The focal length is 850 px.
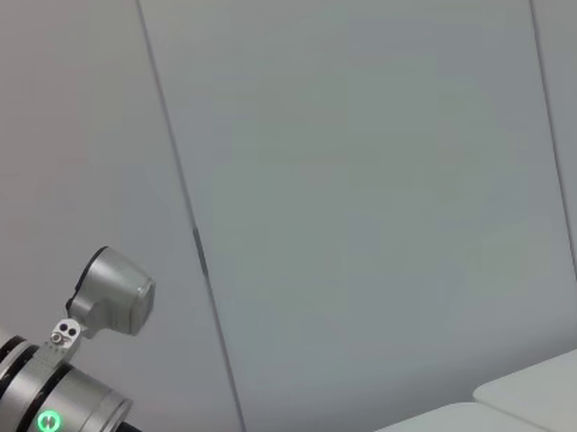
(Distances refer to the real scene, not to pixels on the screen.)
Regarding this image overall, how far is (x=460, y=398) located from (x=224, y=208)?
1.080 ft

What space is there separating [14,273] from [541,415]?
48.5 centimetres

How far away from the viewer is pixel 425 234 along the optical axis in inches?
34.88

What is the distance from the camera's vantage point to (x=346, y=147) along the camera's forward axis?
2.808 feet

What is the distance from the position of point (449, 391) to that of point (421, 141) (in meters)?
0.270

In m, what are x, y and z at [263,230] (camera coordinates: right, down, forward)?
(-0.024, 0.014, 0.840)

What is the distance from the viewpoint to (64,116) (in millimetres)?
783

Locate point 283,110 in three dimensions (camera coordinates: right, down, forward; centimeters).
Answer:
(-0.5, -10.3, 83.6)

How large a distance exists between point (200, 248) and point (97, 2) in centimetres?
24.0

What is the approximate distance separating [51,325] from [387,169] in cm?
35.6

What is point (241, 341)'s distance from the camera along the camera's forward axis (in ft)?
2.753

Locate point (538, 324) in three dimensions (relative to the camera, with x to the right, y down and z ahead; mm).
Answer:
(278, 121, 932)

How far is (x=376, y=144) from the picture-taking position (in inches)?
34.01

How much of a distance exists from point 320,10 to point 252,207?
0.666 feet

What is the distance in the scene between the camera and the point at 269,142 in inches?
32.86

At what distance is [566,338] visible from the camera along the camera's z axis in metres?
0.943

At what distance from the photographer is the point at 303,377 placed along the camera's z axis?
0.857 meters

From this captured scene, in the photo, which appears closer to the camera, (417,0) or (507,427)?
(507,427)

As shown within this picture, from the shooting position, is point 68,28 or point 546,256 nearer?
point 68,28

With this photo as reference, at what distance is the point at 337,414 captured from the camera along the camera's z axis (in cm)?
86.8

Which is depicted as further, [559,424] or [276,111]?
[276,111]
